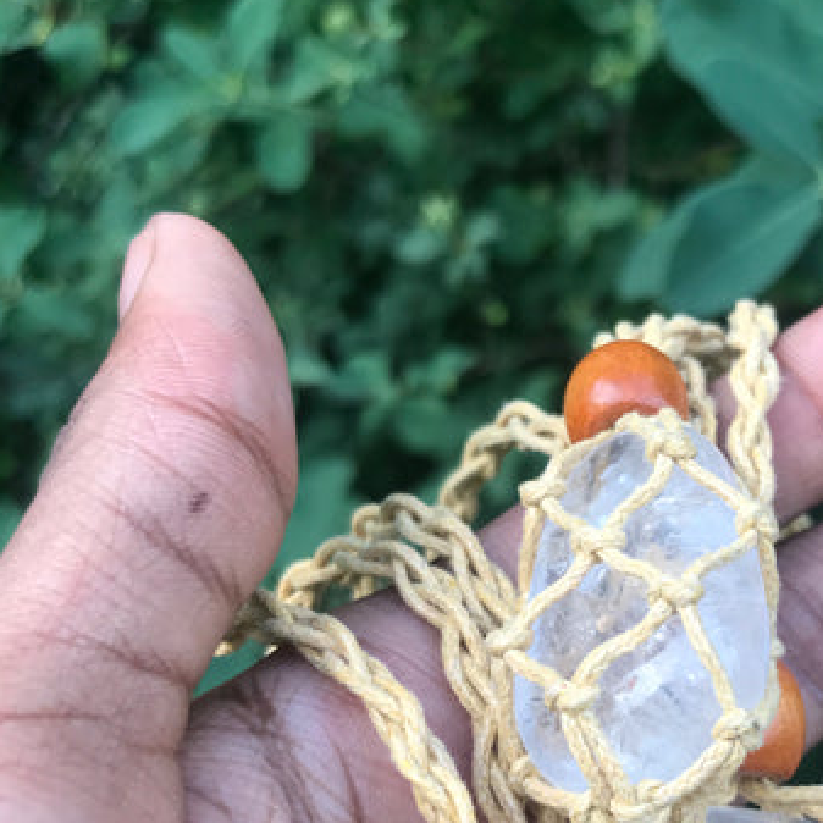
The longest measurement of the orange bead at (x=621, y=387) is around 13 mm.
